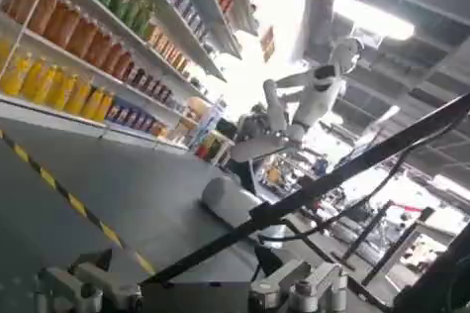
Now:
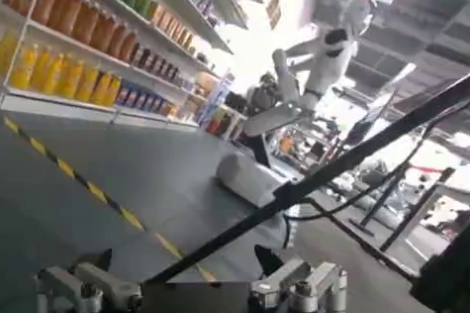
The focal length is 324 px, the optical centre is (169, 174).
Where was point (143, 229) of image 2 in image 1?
[122, 245]
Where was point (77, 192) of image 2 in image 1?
[57, 204]
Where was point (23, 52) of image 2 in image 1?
[16, 59]
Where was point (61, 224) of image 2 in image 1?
[35, 234]
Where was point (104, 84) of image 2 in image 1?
[96, 99]
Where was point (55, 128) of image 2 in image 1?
[42, 138]
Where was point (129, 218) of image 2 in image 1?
[108, 234]
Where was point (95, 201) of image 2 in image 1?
[74, 214]
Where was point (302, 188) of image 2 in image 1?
[281, 208]
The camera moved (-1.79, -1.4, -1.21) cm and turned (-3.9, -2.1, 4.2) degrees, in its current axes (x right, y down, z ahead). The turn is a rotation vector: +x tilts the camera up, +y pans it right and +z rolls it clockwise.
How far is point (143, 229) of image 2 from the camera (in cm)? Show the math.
Same point in image 1: (122, 245)
Lens distortion: small
Without the rotation = (122, 245) rotated by (3.9, 2.1, -4.2) degrees = (139, 225)
Disparity in x = 139 − 143 = -4 px, too small to triangulate
Estimated depth ≈ 117.1 cm
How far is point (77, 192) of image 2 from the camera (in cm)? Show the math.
Same point in image 1: (57, 204)
Lens distortion: small
Without the rotation = (57, 204) rotated by (3.9, 2.1, -4.2) degrees = (72, 189)
Disparity in x = 72 − 77 = -5 px, too small to triangulate
Estimated depth ≈ 114.9 cm
